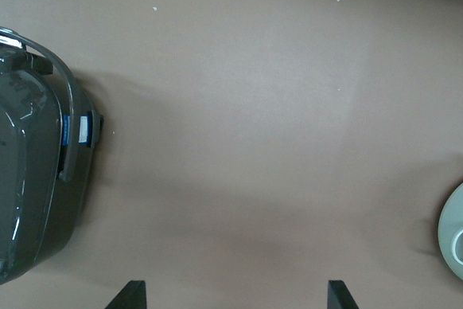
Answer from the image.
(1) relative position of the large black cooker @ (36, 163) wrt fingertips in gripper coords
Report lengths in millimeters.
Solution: Left 307 mm; up 48 mm; forward 279 mm.
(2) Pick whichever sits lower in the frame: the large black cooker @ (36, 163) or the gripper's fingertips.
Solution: The gripper's fingertips.
